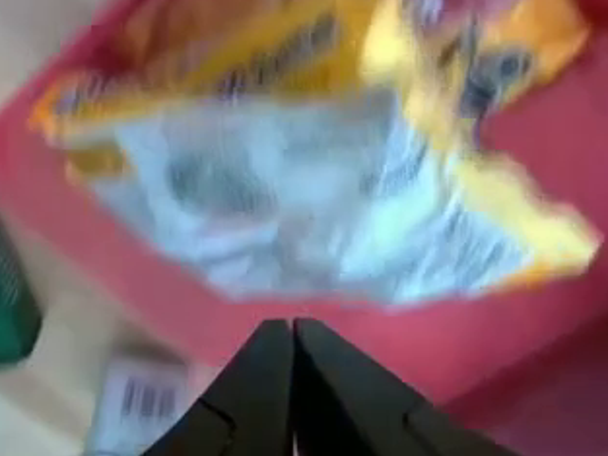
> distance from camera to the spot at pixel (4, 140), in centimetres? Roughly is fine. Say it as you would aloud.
twenty-three centimetres
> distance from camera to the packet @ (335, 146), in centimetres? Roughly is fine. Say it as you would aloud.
fourteen centimetres
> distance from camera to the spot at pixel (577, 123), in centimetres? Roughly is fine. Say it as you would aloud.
twenty-five centimetres
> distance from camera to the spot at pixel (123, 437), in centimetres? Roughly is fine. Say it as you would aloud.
twenty-five centimetres
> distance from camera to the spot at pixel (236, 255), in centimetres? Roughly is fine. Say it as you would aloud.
eighteen centimetres
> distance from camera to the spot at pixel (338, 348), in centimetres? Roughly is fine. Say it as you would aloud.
nine centimetres
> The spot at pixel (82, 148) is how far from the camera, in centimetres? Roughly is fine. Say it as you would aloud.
eighteen centimetres
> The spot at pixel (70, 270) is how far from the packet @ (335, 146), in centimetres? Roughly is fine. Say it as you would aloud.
seventeen centimetres
